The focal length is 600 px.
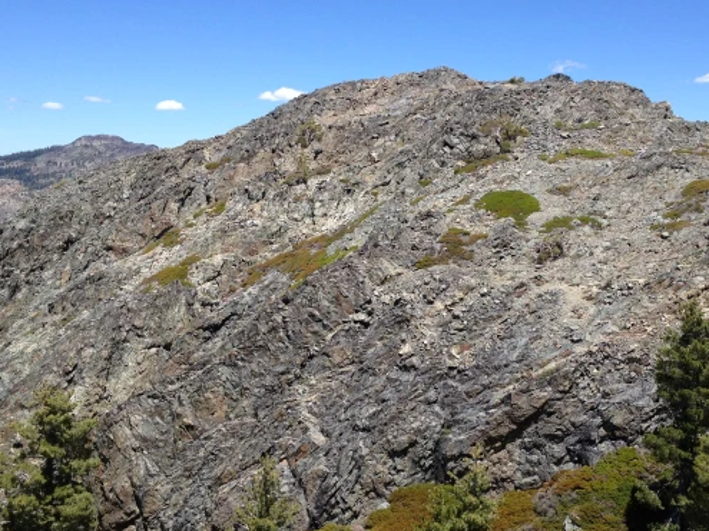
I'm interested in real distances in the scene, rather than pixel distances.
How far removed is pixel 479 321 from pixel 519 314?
3529 millimetres

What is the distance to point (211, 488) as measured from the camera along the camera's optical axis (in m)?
52.4

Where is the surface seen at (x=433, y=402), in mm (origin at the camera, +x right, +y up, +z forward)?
(6239, -10774, 46157)

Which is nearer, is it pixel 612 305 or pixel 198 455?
pixel 612 305

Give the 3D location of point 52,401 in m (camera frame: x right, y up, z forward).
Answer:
(-19.02, -8.66, 39.63)

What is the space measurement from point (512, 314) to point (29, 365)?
5973 centimetres

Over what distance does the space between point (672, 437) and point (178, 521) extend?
4086 centimetres

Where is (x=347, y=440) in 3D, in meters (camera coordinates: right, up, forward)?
(-0.47, -14.06, 47.99)

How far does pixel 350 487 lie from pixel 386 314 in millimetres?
16458

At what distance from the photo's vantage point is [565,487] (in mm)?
36687

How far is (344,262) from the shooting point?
62030 mm

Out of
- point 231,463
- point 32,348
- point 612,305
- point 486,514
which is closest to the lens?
point 486,514

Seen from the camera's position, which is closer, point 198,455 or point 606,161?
point 198,455

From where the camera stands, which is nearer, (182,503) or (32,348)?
(182,503)

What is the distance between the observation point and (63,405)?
39.9 m

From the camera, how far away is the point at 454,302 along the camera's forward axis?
5284 centimetres

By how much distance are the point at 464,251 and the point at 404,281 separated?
6.84 meters

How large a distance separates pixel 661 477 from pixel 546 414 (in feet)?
29.5

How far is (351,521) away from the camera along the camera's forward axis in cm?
4343

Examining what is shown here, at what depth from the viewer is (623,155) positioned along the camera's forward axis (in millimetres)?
74995

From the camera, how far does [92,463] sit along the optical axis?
4024 cm

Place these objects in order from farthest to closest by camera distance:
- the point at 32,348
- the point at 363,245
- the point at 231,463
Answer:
1. the point at 32,348
2. the point at 363,245
3. the point at 231,463

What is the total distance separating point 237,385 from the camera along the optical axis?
59103mm
